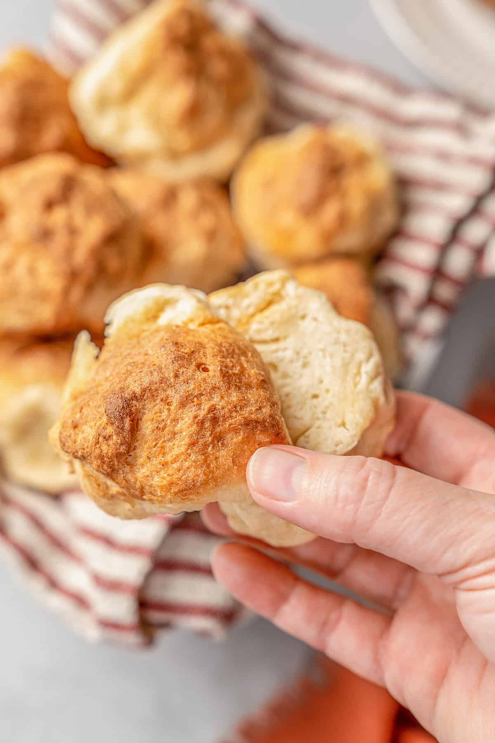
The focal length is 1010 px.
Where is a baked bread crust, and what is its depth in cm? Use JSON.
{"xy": [167, 407], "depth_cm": 21.2}
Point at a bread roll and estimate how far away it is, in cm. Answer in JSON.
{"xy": [309, 379], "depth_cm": 23.2}
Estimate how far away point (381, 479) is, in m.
0.210
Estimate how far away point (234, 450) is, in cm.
21.1
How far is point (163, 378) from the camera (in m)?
0.213
